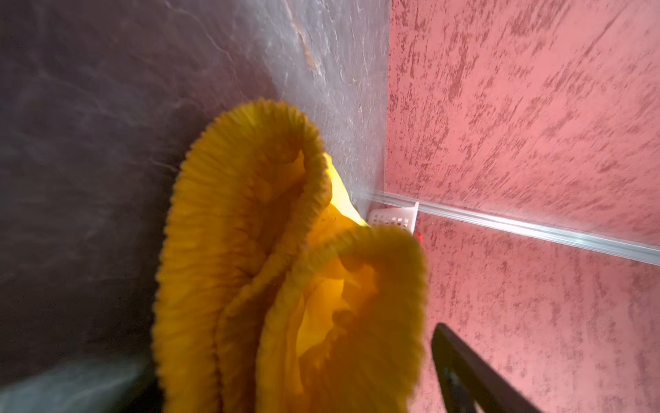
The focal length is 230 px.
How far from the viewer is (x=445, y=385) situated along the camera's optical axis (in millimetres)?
84

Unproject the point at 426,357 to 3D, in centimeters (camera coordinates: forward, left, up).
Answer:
(74.1, -31.7, -45.6)

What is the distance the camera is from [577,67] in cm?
34.7

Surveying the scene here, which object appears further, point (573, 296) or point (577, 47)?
point (573, 296)

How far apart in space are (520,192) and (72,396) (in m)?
0.851

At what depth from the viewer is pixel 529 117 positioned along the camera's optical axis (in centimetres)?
44.1

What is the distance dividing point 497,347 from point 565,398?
0.182 metres

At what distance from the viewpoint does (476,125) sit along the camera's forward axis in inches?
19.64

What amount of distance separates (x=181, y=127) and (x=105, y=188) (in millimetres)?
28

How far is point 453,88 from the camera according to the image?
444mm

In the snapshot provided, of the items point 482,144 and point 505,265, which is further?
point 505,265

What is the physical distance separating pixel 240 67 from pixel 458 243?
92.0 cm

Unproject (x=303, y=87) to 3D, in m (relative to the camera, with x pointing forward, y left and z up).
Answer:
(0.148, 0.016, 0.070)

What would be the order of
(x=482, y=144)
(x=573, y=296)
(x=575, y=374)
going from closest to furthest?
(x=482, y=144) < (x=575, y=374) < (x=573, y=296)

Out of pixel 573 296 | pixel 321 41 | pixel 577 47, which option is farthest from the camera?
pixel 573 296

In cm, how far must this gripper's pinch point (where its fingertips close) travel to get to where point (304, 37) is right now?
15.1

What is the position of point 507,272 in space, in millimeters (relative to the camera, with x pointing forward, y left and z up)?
(778, -606, -210)

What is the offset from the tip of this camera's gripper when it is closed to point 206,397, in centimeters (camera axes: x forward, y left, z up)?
(-2.6, 3.5, -0.2)

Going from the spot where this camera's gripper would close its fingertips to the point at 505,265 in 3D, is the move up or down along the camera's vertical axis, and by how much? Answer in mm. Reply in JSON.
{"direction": "down", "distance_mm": 140}

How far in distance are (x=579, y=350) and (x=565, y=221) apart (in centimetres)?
34.9

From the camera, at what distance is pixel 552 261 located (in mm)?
763

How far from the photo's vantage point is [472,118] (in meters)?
0.486

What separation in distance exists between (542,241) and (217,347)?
105.5cm

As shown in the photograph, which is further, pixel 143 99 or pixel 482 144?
pixel 482 144

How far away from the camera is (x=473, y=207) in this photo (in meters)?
0.817

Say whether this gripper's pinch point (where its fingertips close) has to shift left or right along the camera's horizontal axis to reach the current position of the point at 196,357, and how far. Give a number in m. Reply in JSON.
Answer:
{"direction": "left", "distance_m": 0.037}

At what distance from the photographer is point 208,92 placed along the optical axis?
8.5 cm
